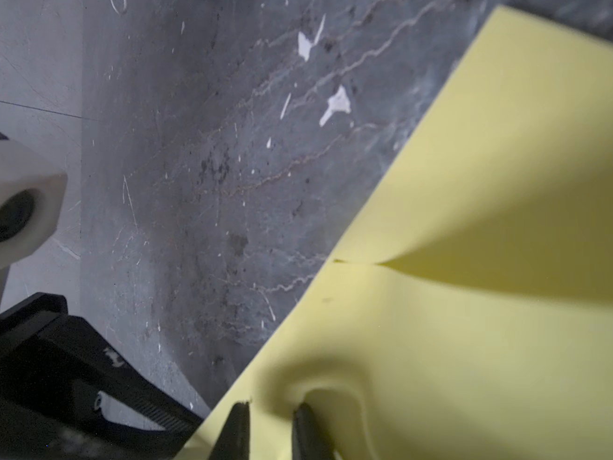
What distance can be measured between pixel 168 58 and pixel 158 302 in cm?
14.5

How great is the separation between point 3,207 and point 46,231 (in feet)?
0.07

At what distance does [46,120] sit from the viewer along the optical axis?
53.7 centimetres

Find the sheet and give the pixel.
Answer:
[546, 248]

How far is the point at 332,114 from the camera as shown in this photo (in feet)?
0.30

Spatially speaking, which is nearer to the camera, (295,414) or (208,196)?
(295,414)

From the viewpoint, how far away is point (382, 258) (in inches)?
2.99

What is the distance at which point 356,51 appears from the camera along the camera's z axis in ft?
0.28

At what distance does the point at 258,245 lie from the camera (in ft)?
0.38

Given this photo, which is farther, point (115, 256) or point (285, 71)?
point (115, 256)

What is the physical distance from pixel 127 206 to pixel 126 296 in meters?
0.08

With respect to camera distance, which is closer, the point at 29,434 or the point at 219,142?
the point at 29,434

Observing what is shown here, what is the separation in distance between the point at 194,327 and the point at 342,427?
10.2 centimetres

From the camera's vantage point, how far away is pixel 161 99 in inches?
7.78

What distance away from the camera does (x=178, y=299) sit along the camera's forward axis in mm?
173

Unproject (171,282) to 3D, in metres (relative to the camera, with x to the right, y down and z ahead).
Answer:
(-0.083, 0.030, 0.183)

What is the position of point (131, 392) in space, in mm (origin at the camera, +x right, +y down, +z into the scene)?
(-70, 61, 118)

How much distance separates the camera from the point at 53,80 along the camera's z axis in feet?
1.76
